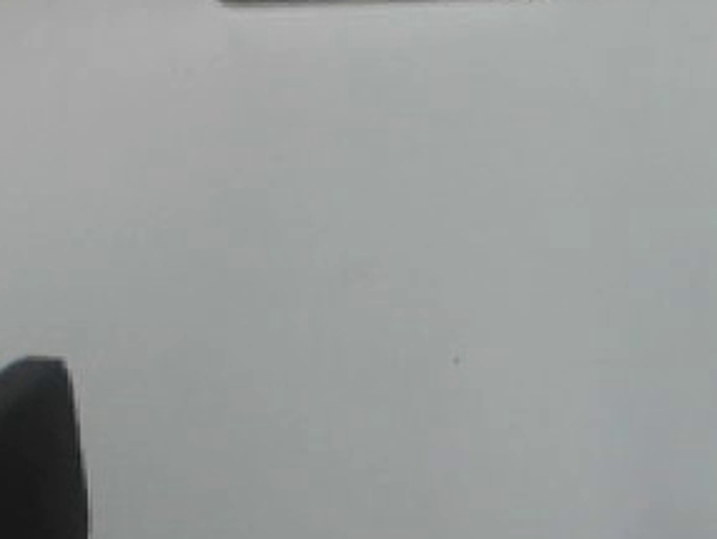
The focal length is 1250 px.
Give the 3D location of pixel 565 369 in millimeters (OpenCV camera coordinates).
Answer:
(59, 28, 360)

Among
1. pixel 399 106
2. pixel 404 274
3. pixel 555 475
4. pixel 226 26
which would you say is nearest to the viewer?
pixel 555 475

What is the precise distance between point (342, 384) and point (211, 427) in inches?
1.51

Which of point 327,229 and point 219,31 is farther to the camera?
point 219,31

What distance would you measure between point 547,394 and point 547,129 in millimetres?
90

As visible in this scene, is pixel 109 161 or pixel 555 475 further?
pixel 109 161

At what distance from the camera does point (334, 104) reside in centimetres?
41.7

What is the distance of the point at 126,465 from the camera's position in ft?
1.212

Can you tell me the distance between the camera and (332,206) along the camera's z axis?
0.398 meters

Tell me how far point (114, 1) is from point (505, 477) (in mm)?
225

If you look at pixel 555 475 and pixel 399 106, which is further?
pixel 399 106

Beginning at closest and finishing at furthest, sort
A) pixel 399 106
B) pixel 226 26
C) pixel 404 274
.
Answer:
pixel 404 274, pixel 399 106, pixel 226 26

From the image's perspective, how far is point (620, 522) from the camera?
33.9 cm

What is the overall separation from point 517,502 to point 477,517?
11 millimetres

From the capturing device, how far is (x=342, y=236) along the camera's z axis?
1.286 ft

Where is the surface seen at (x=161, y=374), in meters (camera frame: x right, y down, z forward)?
(-0.057, 0.030, 0.381)

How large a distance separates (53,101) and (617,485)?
227 mm

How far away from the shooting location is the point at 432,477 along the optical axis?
35.3 centimetres

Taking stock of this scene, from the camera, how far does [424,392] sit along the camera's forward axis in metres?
0.364

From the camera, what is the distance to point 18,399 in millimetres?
110

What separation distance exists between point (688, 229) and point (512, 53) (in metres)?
0.088

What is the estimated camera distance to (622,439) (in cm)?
34.8

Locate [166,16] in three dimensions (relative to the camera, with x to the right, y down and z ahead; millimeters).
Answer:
(-68, -90, 446)
